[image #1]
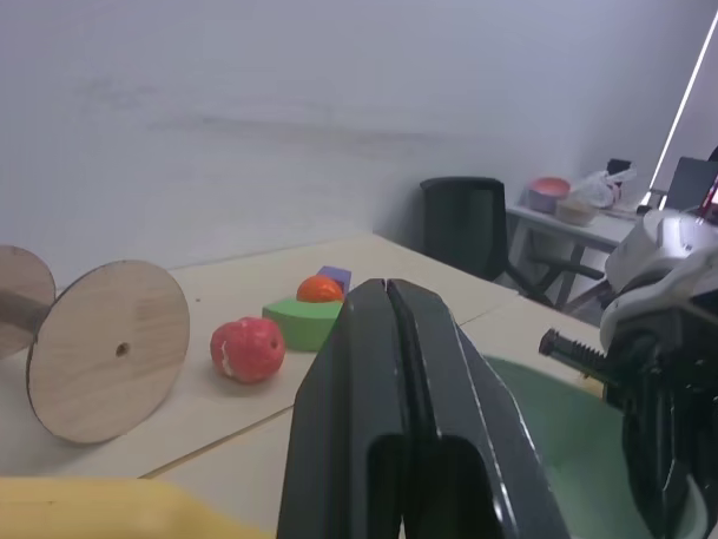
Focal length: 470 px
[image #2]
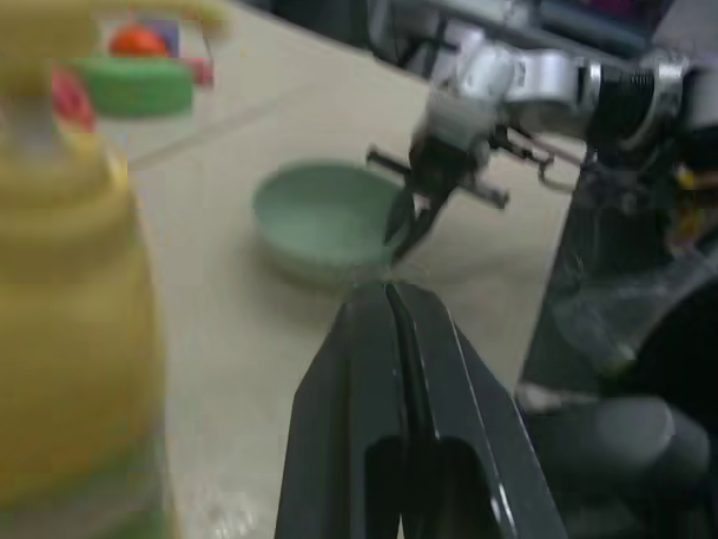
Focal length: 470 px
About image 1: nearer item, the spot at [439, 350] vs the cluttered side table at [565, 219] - the spot at [439, 350]
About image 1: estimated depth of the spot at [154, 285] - 15.2 inches
